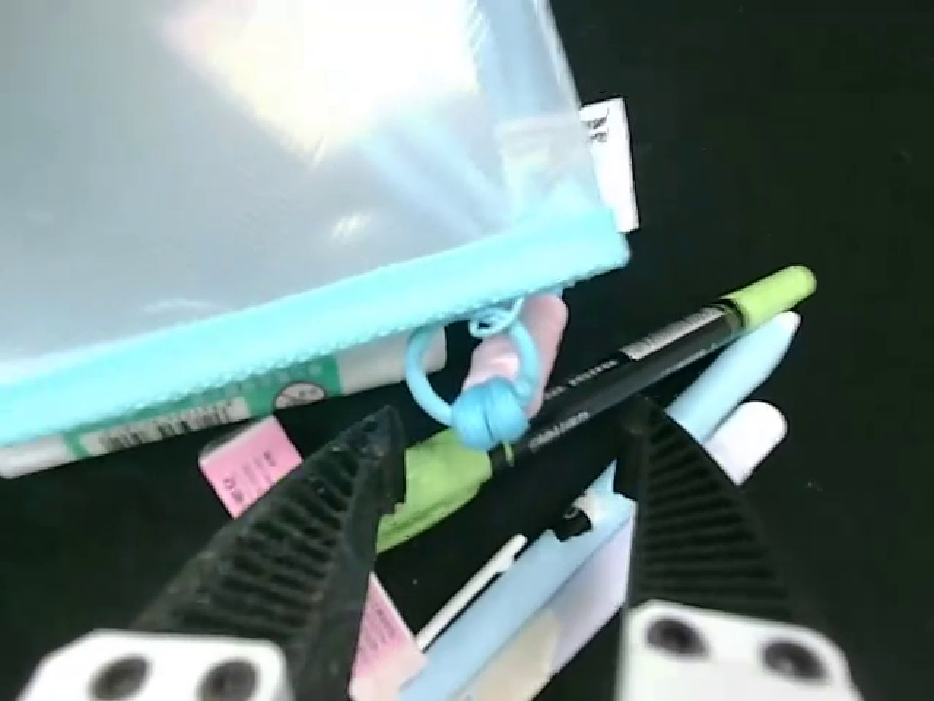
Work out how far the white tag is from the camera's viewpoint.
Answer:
About 163 mm
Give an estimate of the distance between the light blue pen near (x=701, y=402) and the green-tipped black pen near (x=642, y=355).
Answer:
About 23 mm
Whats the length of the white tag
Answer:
About 32 mm
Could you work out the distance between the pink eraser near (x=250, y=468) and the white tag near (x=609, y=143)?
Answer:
About 112 mm
